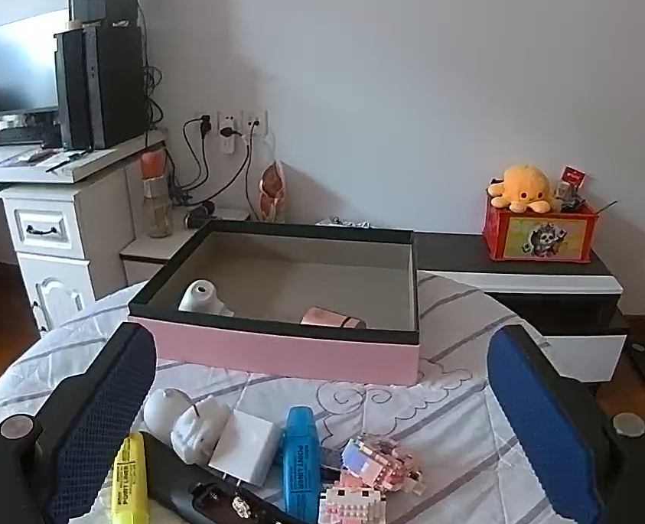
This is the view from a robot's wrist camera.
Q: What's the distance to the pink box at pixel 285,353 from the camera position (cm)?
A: ~41.9 cm
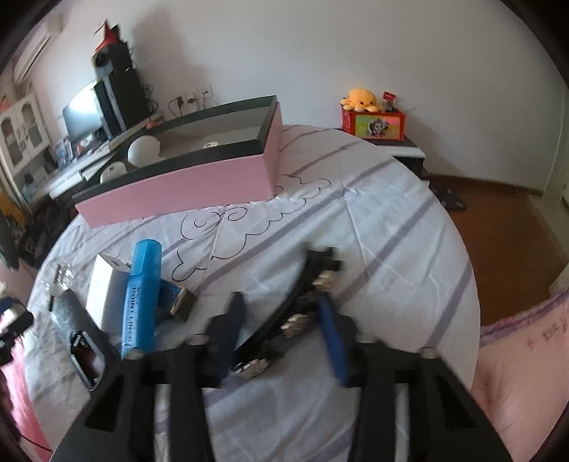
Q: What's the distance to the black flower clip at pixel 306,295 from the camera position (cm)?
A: ~11.2 cm
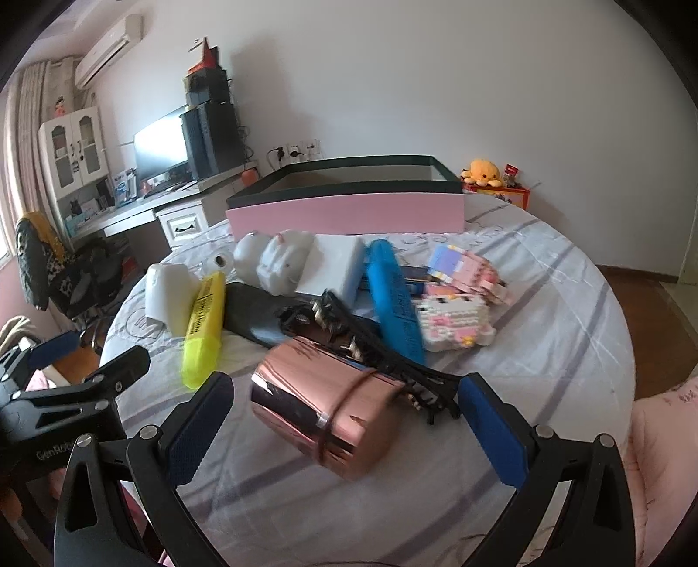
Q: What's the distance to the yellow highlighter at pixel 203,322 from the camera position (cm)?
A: ~15.9 cm
